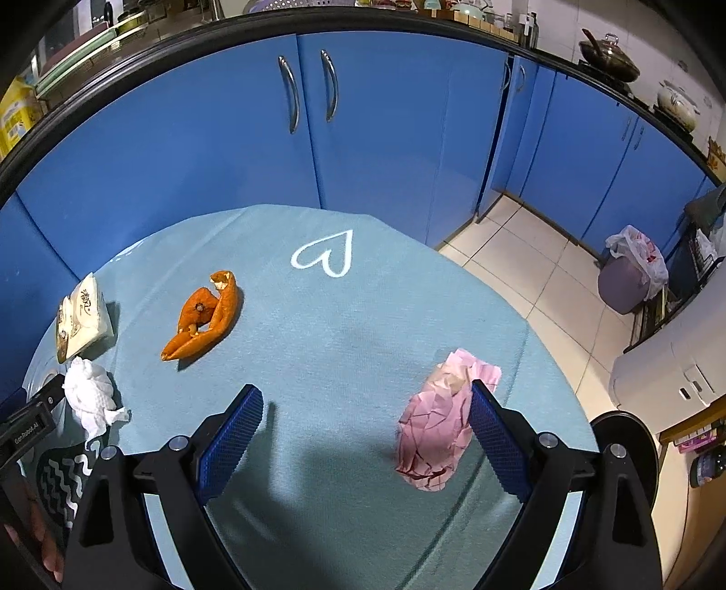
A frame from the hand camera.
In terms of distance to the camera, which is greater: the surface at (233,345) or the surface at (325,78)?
The surface at (325,78)
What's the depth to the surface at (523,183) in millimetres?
1086mm
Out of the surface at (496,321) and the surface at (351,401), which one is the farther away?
The surface at (496,321)
